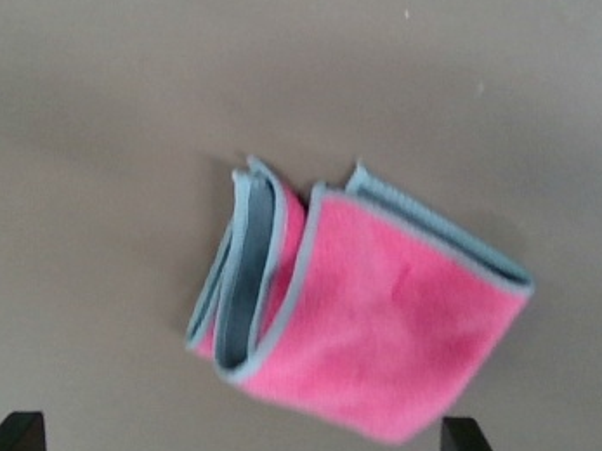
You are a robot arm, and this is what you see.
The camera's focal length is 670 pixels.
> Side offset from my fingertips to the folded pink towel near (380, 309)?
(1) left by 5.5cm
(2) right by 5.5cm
2
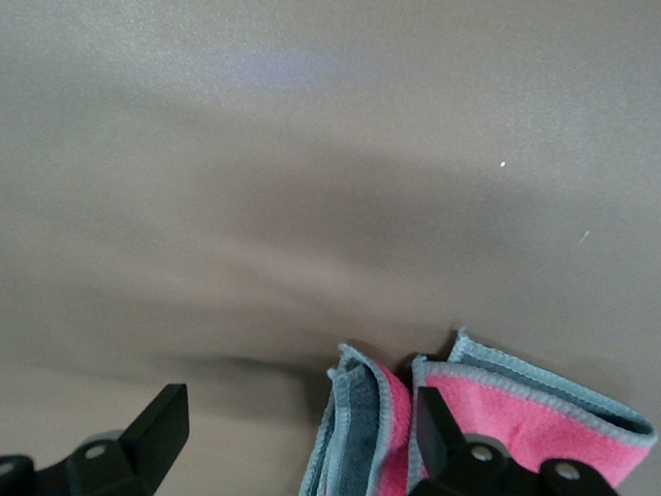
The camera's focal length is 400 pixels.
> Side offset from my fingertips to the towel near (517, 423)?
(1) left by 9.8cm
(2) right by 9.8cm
2
